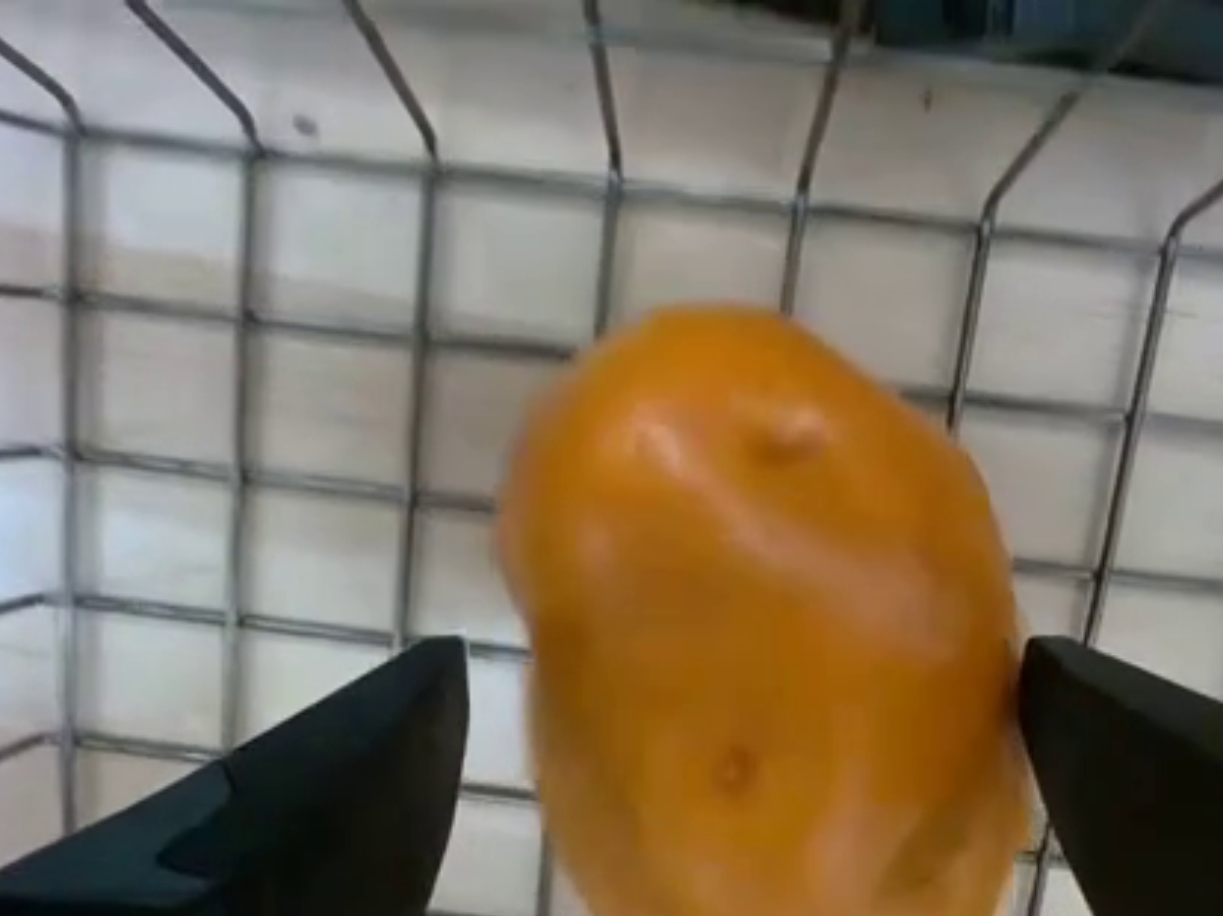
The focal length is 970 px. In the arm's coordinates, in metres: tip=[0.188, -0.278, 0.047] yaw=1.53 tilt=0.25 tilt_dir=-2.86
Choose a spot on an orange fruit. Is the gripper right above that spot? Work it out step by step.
Orange fruit: pixel (754, 666)
Going straight down, the gripper lands at: (773, 689)
Error right in the image ≈ -0.002 m
Error up in the image ≈ 0.004 m
Image right, in the arm's axes = (cos(yaw), sin(yaw)) = (cos(1.53), sin(1.53)) = (0.041, 0.999)
Image up, in the arm's axes = (-sin(yaw), cos(yaw)) = (-0.999, 0.041)
Move = error right · image right + error up · image up = -0.002 · (0.041, 0.999) + 0.004 · (-0.999, 0.041) = (-0.004, -0.002) m
Target = tip + move = (0.188, -0.278) + (-0.004, -0.002) = (0.184, -0.280) m
Length of the move = √((-0.004)² + (-0.002)²) = 0.004 m
Lined up (within 0.02 m)? 0.004 < 0.02, so yes
